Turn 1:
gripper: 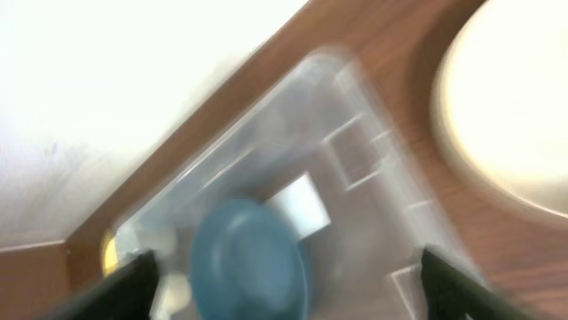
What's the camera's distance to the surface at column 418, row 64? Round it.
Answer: Its depth is about 12 inches.
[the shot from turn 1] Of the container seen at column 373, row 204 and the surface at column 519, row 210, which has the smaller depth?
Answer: Looks like the surface at column 519, row 210.
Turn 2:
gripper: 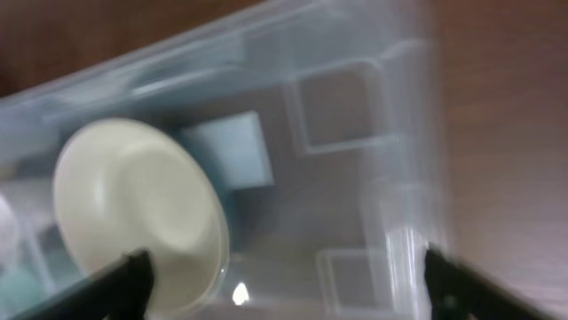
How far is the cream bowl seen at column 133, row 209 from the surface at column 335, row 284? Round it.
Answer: Roughly 10 inches in a straight line.
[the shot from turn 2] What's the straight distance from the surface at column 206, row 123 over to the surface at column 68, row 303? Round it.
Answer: Roughly 10 inches.
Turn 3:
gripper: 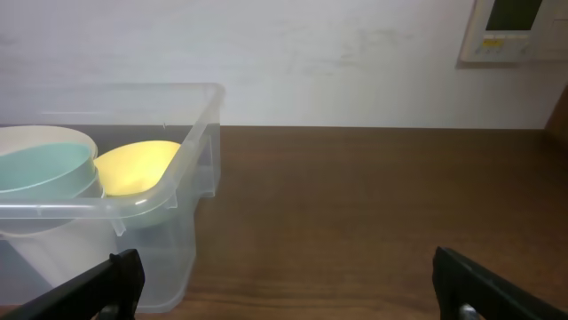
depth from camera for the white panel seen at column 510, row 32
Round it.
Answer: I'd say 20 inches.
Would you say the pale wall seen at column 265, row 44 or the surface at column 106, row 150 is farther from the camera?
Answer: The pale wall seen at column 265, row 44 is further.
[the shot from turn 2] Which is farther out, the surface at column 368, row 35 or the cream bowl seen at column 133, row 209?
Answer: The cream bowl seen at column 133, row 209 lies farther out.
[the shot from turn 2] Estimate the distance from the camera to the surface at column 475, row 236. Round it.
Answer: Approximately 9 inches.
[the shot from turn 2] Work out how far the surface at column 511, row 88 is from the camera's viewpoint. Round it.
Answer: Roughly 8 inches from the viewpoint.
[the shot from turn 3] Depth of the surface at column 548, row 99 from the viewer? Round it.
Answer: Its depth is about 23 inches.
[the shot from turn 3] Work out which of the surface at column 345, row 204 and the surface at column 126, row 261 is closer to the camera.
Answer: Going with the surface at column 126, row 261.
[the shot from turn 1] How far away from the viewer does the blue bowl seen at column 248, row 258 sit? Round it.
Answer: Around 17 inches.
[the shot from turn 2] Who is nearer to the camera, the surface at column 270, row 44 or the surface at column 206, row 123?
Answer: The surface at column 270, row 44 is the nearer one.
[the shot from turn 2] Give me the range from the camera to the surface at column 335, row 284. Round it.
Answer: Estimated at 12 inches.
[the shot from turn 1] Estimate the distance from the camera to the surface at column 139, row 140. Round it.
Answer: The camera is 21 inches from the surface at column 139, row 140.
